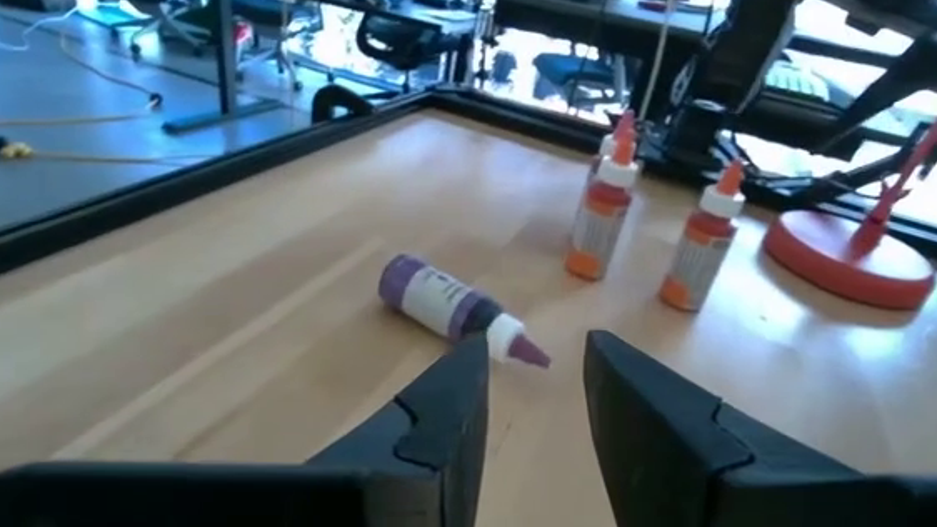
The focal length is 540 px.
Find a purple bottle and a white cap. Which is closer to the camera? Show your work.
Purple bottle: at (420, 291), depth ≈ 33.8 cm
White cap: at (721, 204), depth ≈ 38.2 cm
Comparison: 33.8 < 38.2
Closer: purple bottle
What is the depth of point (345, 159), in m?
0.574
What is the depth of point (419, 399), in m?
0.073
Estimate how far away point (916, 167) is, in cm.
50.9
